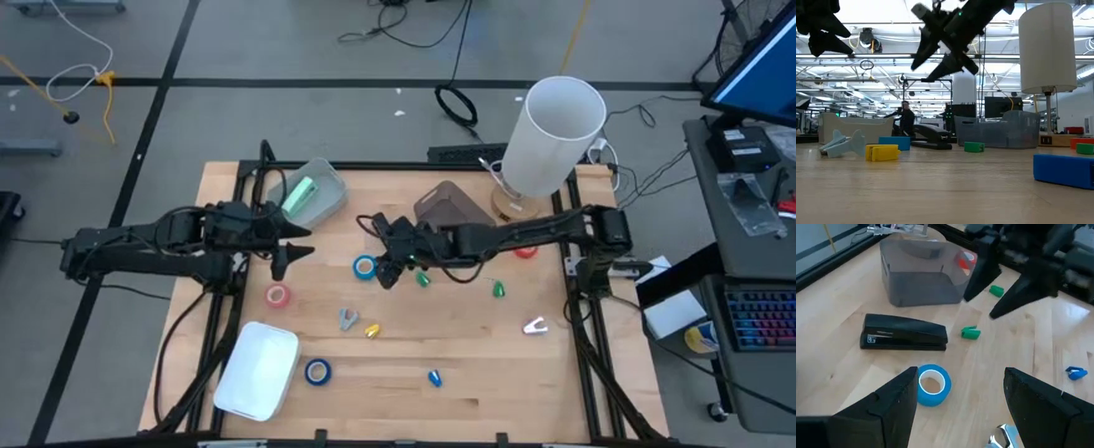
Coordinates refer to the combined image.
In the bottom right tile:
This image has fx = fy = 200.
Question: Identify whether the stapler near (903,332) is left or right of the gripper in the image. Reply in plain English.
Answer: In this image, the stapler near (903,332) sits on the gripper's left.

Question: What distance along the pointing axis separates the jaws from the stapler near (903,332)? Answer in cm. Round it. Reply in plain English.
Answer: The approach depth from the fingertips to the stapler near (903,332) is about 22 cm.

